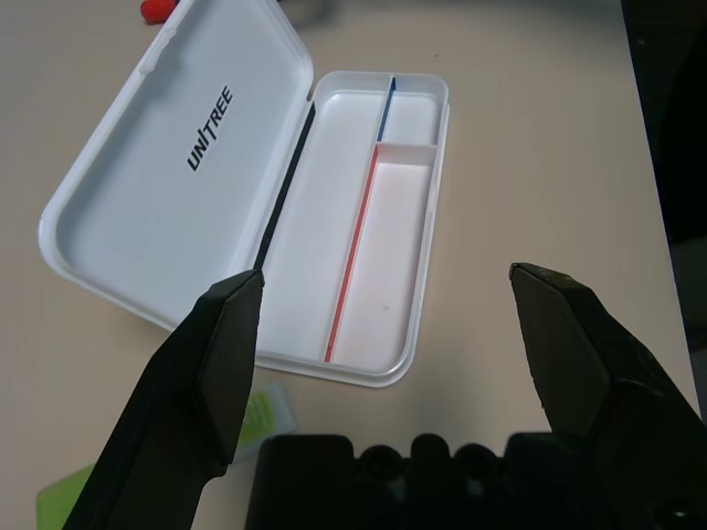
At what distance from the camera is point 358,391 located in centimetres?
19.6

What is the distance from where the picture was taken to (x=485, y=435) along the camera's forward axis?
0.182 m

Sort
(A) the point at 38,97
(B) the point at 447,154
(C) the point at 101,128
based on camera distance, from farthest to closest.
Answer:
(A) the point at 38,97
(B) the point at 447,154
(C) the point at 101,128

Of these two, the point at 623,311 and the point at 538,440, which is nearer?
the point at 538,440

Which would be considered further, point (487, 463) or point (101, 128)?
point (101, 128)

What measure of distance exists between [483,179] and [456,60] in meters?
0.111

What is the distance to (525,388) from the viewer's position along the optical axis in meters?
0.190

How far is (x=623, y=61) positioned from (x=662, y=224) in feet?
0.456

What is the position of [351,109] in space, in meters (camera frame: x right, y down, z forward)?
(-0.002, -0.102, 0.280)

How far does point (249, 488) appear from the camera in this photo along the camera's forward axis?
17.9cm

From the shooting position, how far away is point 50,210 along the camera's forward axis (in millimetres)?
141

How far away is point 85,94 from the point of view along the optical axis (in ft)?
1.045

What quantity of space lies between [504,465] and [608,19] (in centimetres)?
37.1

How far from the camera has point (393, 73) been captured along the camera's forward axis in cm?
28.5

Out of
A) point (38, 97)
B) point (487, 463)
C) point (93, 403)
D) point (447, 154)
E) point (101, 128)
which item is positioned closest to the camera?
point (487, 463)

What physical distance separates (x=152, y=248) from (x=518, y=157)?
0.204 m

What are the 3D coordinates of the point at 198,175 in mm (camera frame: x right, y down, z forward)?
(-71, -42, 197)

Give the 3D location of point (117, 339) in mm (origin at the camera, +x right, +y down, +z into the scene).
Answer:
(-119, 36, 219)

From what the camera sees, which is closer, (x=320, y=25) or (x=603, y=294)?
(x=603, y=294)

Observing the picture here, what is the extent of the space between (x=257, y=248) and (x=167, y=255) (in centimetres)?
5.1

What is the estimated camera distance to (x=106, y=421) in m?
0.199

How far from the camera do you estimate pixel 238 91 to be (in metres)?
0.221

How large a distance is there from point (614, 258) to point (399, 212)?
111 mm
